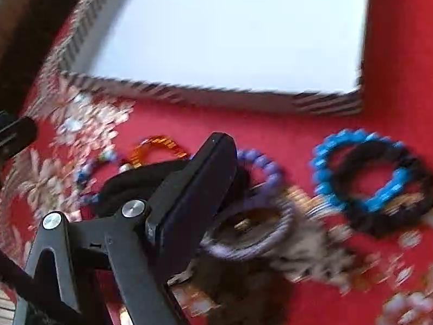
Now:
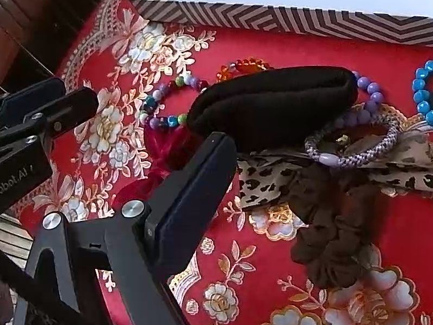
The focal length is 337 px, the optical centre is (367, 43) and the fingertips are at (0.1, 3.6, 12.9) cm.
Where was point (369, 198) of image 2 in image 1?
[269, 285]
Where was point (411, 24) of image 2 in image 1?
[304, 99]
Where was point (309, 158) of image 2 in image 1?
[205, 248]
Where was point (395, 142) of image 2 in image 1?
[287, 233]
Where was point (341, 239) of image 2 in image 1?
[244, 323]
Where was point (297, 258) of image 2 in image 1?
out of view
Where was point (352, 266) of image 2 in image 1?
out of view
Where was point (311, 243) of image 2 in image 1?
out of view
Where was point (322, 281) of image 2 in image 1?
out of view
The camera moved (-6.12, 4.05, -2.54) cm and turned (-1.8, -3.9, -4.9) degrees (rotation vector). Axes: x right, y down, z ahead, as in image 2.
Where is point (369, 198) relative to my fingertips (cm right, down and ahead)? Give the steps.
In image 1: (269, 285)
Lens distortion: too large to triangulate
Estimated depth ≈ 18.9 cm
Right of the camera ≈ 0.1 cm
Down from the camera ≈ 9.5 cm
From the fingertips = (right, down, depth) - fingertips = (0.1, 9.5, 18.9) - (0.1, 3.6, 12.9) = (0.0, 5.9, 6.0) cm
Between the fingers? no
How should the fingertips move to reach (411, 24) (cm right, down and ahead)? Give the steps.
In image 1: (304, 99)
Lens distortion: small
Without the rotation = (304, 99) rotated by (1.8, 3.9, 4.9) degrees = (324, 83)
Disparity in x = 324 - 411 = -87 px
Pixels from centre = 324 - 367 = -43 px
Depth = (focal length × move right - pixels from centre × move ahead) / disparity = (337 × (-6.12) - (-43) × (-2.54)) / (-87) = (-2062.44 - 109.22) / (-87) = -2171.66 / (-87) = 25.0 cm
Right of the camera = (x - centre x) × depth / focal length = (411 - 367) × 25.0 / 337 = 3.3 cm
Down from the camera = (y - centre y) × depth / focal length = (24 - 43) × 25.0 / 337 = -1.4 cm
From the fingertips = (right, down, depth) - fingertips = (3.3, -1.4, 25.0) - (0.1, 3.6, 12.9) = (3.2, -5.0, 12.1) cm
Between the fingers? no
